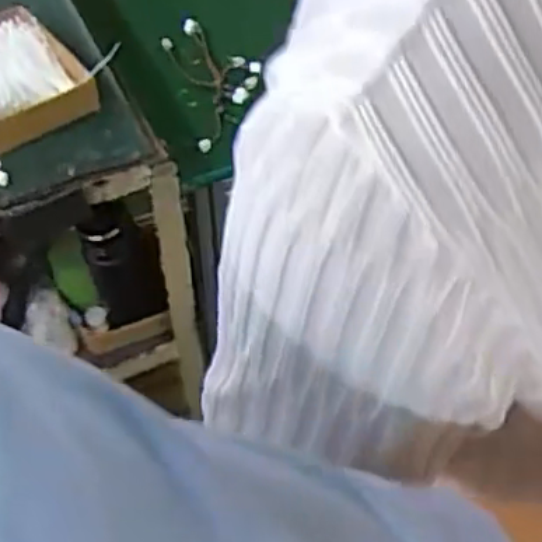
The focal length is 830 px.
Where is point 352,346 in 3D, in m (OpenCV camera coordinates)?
(0.026, 0.025, 0.271)

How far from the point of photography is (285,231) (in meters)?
0.26

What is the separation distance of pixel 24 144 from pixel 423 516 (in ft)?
2.69

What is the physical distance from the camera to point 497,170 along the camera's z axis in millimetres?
232

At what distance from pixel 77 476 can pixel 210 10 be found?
1.30 m

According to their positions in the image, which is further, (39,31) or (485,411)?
(39,31)

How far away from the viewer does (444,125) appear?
0.23 metres

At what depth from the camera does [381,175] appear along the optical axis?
23.1 centimetres

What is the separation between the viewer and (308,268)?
0.26 m

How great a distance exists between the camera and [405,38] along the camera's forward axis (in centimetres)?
22.3

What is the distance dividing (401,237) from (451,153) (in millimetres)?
27

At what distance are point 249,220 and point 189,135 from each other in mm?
842

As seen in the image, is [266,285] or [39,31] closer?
[266,285]

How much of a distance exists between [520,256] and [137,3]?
129.1 cm

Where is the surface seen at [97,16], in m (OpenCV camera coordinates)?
(-0.296, -0.435, 1.397)

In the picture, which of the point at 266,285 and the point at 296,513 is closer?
the point at 296,513

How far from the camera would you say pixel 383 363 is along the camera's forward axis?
0.888 ft

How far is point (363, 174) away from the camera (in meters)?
0.23

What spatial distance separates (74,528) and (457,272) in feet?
0.40

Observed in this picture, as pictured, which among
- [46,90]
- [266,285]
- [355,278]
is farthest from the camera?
[46,90]

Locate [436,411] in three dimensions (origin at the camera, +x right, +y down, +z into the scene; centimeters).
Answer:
(5.6, 4.8, 28.5)

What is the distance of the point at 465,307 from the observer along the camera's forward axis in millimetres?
243

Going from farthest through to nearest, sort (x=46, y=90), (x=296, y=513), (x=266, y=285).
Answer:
(x=46, y=90) > (x=266, y=285) > (x=296, y=513)
